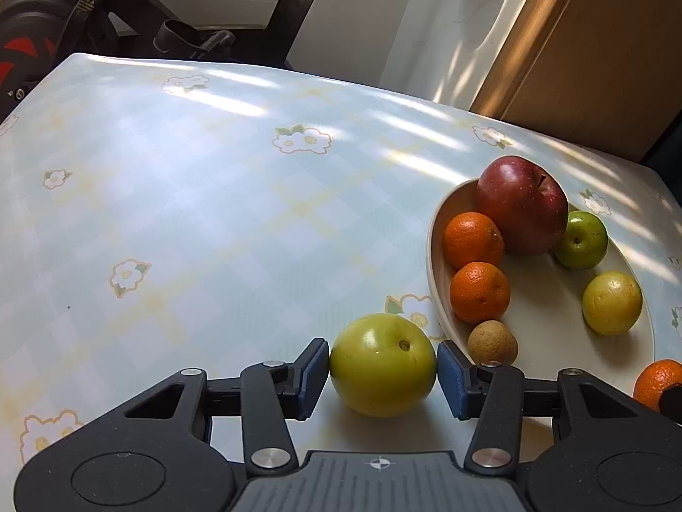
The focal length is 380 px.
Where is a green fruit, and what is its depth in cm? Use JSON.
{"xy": [381, 359], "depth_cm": 13.5}
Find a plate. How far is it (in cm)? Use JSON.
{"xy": [550, 330], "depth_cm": 23.3}
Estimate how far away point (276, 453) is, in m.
0.06
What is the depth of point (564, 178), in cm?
36.8
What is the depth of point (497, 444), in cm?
6.4
